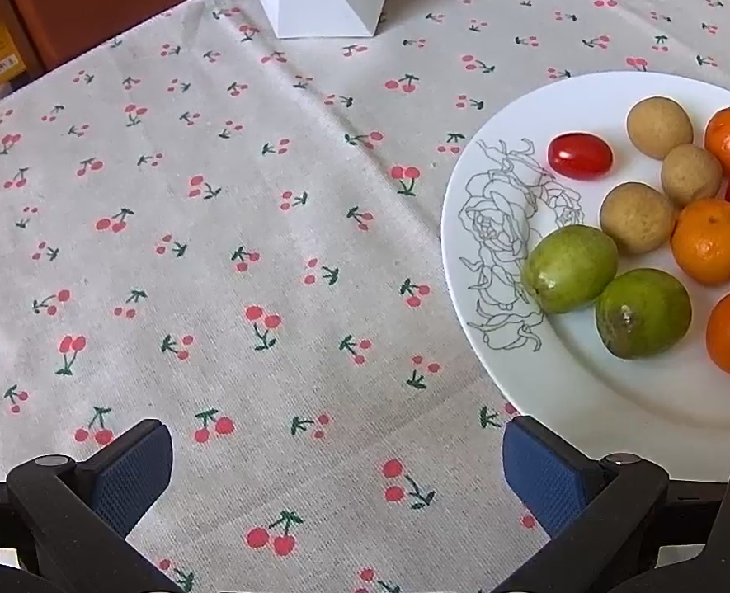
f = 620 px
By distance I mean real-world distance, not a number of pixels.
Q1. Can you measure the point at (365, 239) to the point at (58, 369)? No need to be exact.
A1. Around 0.13 meters.

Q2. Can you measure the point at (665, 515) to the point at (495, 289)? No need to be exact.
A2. Around 0.13 meters.

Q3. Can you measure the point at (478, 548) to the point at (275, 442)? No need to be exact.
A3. Around 0.07 meters.

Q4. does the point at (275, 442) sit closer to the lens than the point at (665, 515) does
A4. No

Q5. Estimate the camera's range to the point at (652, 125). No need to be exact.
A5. 0.23 meters.

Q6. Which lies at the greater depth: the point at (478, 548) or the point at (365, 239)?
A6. It would be the point at (365, 239).

